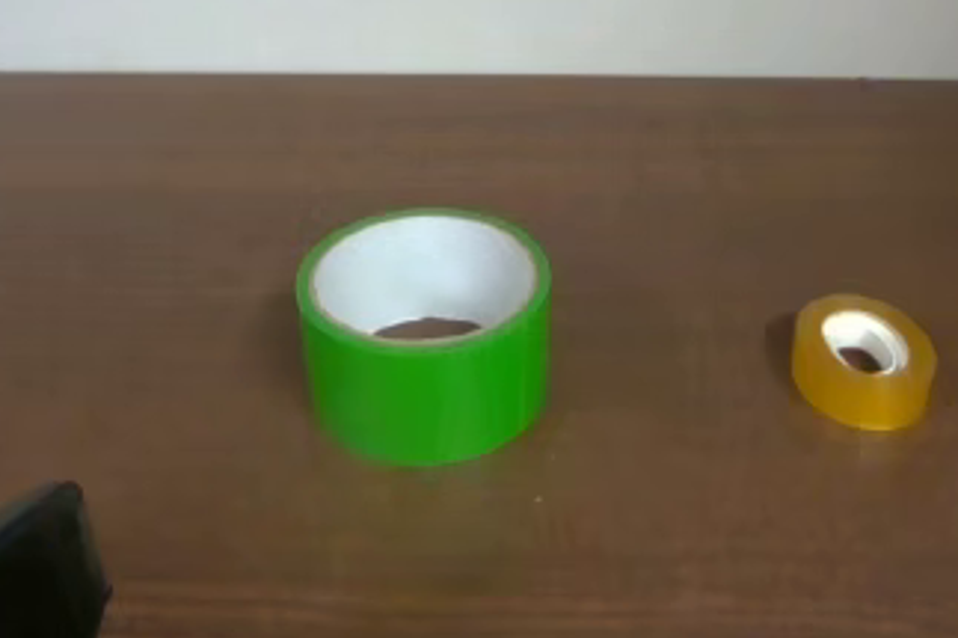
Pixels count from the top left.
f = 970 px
**If the camera swivels sideways, in which direction, right or left, does the yellow tape roll seen at (867, 399) get centred before it is lost?**
Right

**For a person standing where the camera is and facing the same way, which hand, right or left, is farther from the yellow tape roll seen at (867, 399)?**
Left

